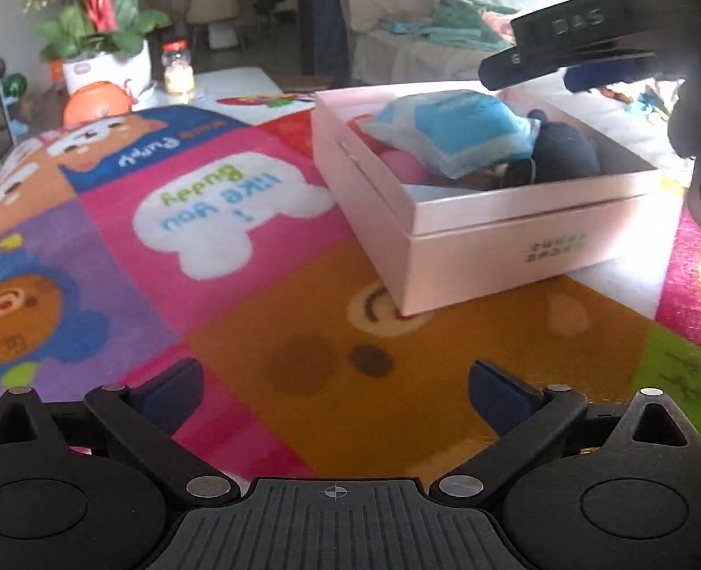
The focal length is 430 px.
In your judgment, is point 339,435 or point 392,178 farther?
point 392,178

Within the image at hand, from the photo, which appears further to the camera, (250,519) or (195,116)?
(195,116)

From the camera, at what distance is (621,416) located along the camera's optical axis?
82mm

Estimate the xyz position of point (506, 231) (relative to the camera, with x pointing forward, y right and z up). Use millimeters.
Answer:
(208, 80, 27)

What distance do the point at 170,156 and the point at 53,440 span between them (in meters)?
0.350

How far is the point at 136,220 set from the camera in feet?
0.972

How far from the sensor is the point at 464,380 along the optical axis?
19.5 centimetres

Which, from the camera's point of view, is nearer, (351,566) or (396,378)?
(351,566)

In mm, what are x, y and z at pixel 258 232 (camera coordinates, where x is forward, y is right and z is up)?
(288, -63, 35)

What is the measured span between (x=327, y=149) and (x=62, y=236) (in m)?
0.215

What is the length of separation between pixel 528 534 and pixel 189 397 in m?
0.106

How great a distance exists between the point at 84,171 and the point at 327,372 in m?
0.310

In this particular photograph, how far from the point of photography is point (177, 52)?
958 mm

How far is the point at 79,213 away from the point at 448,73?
1096mm

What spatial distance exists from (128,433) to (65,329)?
0.184 meters

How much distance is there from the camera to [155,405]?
0.104 m

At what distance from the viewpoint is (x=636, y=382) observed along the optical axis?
18.5cm

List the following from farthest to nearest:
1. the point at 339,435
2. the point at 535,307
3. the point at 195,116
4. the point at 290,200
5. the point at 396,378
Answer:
the point at 195,116 → the point at 290,200 → the point at 535,307 → the point at 396,378 → the point at 339,435

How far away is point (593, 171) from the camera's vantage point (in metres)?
0.252

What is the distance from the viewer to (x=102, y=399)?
3.36 inches

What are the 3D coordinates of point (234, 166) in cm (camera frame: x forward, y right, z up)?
(35.8, -10.2, 10.3)

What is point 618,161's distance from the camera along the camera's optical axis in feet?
0.846

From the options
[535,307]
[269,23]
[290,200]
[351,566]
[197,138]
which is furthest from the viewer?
[269,23]
